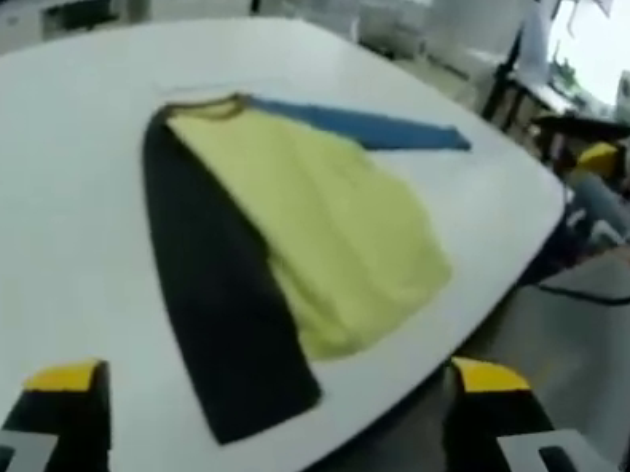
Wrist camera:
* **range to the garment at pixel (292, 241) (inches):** 12.9
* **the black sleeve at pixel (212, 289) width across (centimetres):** 10.2
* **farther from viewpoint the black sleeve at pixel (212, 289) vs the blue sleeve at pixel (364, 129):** blue sleeve
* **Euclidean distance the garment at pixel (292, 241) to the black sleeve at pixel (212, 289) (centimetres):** 9.1
